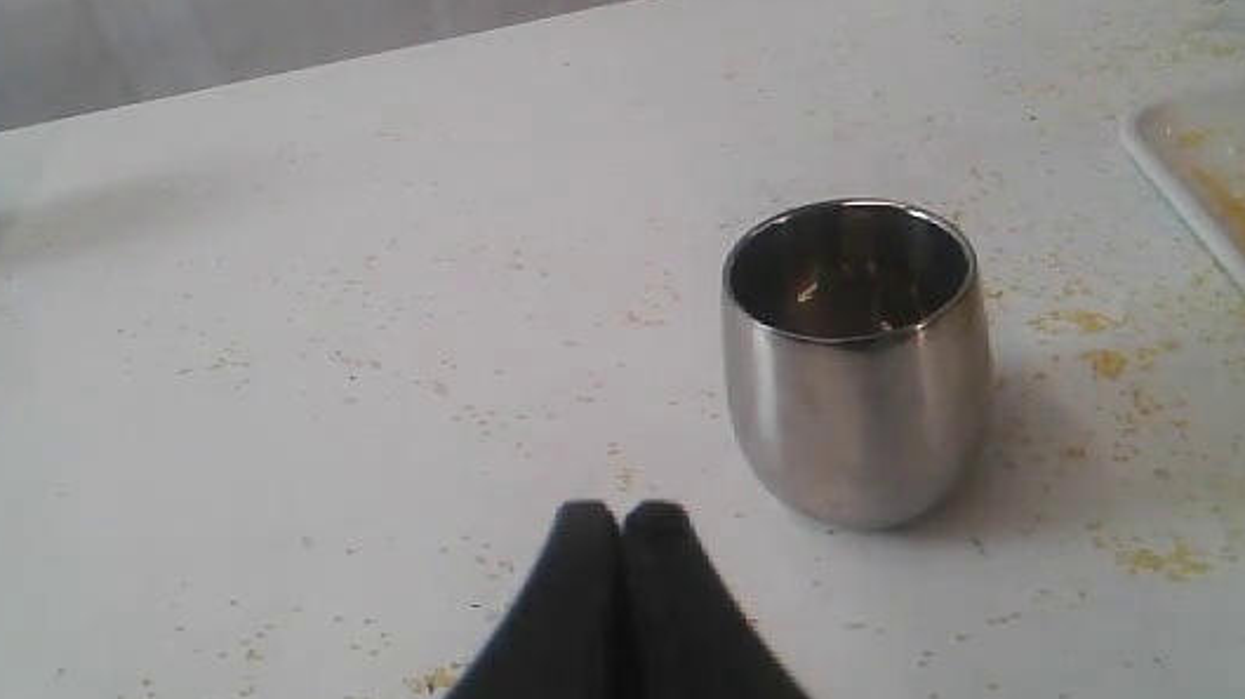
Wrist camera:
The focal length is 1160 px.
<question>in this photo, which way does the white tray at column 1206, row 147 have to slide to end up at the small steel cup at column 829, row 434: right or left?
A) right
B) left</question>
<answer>B)</answer>
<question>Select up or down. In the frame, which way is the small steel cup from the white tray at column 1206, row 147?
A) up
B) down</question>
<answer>B)</answer>
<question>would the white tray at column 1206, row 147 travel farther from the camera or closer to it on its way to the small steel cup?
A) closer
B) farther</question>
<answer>A)</answer>
